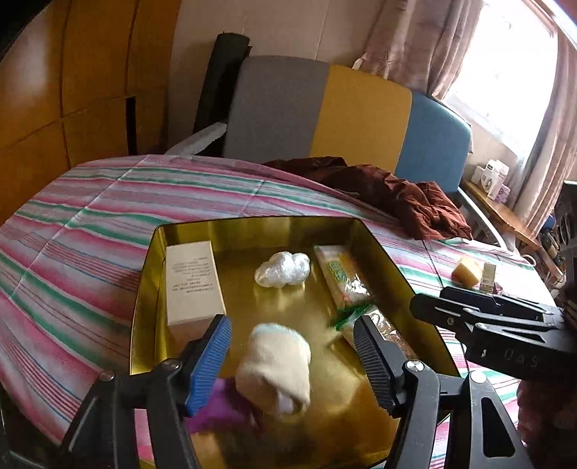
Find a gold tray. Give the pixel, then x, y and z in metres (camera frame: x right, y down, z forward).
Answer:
(149, 280), at (-0.143, 0.044, 0.205)

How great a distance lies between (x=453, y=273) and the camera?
0.364 meters

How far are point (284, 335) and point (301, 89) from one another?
0.956m

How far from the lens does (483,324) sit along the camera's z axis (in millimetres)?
84

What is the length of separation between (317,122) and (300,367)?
92.9 centimetres

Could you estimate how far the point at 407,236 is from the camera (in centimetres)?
42.0

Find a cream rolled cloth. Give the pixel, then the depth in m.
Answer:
[274,367], 0.145 m

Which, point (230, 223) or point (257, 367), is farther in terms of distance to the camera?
point (230, 223)

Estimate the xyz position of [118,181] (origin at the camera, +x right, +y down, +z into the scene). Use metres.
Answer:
(-0.388, -0.133, 0.420)

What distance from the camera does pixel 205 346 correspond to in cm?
8.5

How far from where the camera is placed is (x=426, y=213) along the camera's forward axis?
1.428ft

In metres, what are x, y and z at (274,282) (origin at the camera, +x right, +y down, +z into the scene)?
(-0.016, 0.052, 0.252)

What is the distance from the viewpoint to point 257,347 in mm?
160

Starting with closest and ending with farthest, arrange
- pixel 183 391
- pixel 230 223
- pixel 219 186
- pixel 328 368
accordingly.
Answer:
pixel 183 391, pixel 328 368, pixel 230 223, pixel 219 186

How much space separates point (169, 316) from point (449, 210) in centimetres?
81.4

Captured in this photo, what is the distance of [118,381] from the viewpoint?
0.057m

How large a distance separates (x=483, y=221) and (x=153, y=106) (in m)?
1.678

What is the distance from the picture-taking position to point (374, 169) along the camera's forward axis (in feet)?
1.588

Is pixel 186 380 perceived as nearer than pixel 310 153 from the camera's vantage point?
Yes

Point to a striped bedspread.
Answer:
(84, 219)
